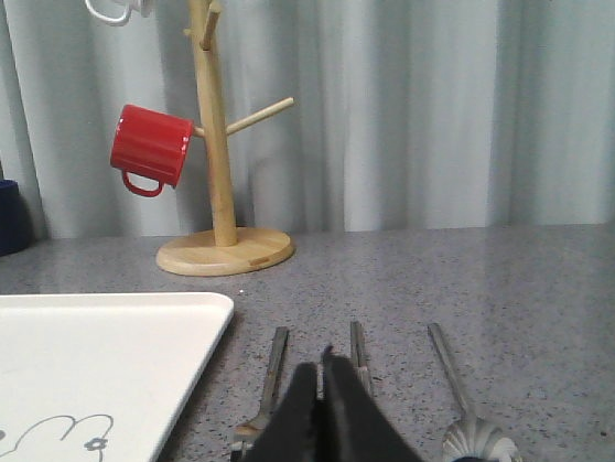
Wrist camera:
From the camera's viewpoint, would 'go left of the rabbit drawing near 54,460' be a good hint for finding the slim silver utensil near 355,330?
no
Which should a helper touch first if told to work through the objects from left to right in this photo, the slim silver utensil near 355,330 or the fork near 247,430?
the fork
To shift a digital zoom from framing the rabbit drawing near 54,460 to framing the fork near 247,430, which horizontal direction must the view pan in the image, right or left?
right
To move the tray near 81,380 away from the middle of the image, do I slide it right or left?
left
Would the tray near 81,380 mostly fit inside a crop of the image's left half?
yes
